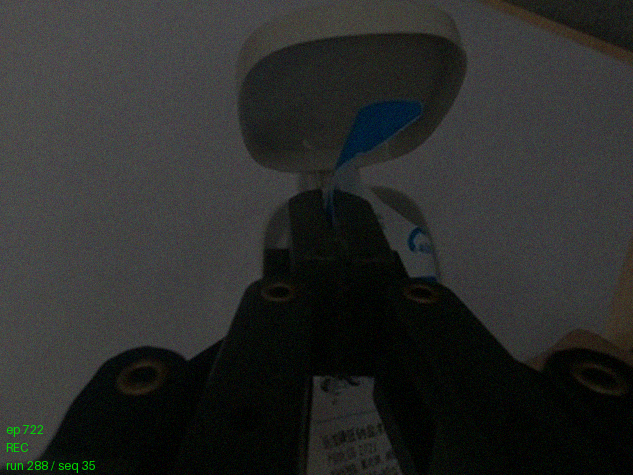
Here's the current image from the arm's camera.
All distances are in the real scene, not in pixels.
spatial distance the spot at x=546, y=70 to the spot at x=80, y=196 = 0.362 metres
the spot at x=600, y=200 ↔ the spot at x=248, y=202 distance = 0.250 metres
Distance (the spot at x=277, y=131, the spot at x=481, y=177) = 0.200 metres
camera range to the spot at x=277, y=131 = 0.163 metres
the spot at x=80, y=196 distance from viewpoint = 0.286 metres
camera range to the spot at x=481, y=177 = 0.312 metres
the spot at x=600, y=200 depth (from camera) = 0.313 metres
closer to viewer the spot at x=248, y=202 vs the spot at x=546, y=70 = the spot at x=248, y=202
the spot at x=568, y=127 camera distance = 0.328 metres
